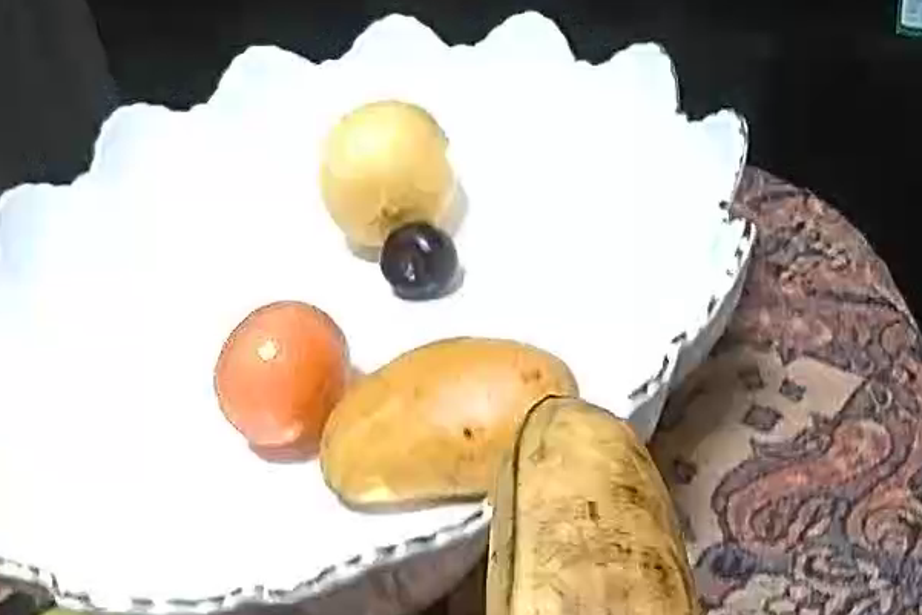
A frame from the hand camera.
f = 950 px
> How broad is the yellow round fruit seen at <385, 158>? Use inches.
Approx. 2.0 in.
> From where this photo was taken, how far away is the small dark fruit seen at <419, 263>? Use inches.
Approx. 12.8 in.
